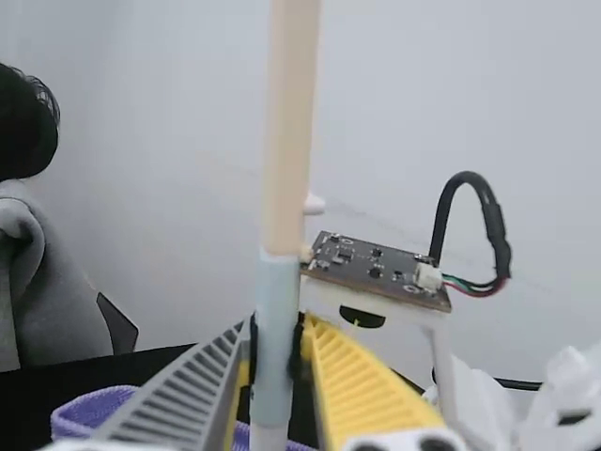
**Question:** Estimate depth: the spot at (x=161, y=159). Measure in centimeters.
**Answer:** Close to 115.6 centimeters.

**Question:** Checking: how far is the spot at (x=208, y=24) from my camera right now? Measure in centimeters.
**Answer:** Maybe 104.1 centimeters.

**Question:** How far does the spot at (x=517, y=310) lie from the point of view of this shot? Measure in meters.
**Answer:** It's 0.672 meters away.

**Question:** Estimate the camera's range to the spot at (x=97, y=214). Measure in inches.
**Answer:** The depth is 53.0 inches.

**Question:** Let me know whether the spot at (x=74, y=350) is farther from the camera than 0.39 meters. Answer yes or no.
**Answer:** yes

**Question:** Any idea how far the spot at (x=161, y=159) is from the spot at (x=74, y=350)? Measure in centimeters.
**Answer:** My estimate is 69.7 centimeters.

